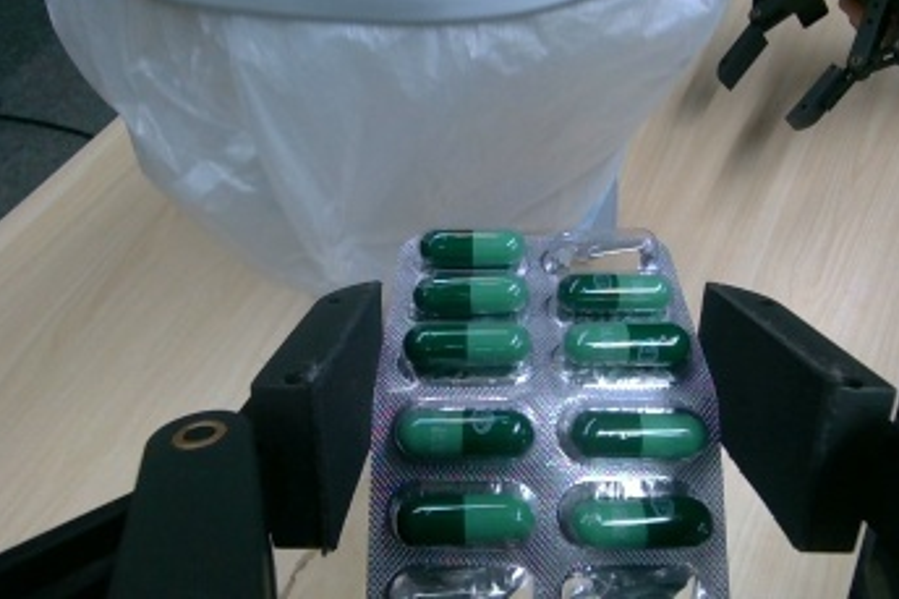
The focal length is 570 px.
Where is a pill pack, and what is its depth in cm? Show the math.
Position in the image: (547, 404)
Edge pixels: (375, 414), (717, 414)
Apparent size = 717 − 375 = 342 px
Actual size ≈ 4.9 cm
Depth = focal length × actual size / apparent size = 570 × 4.9 / 342 = 8.2 cm
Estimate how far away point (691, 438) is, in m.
0.075
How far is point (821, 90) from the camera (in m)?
0.354
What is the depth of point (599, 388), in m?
0.082
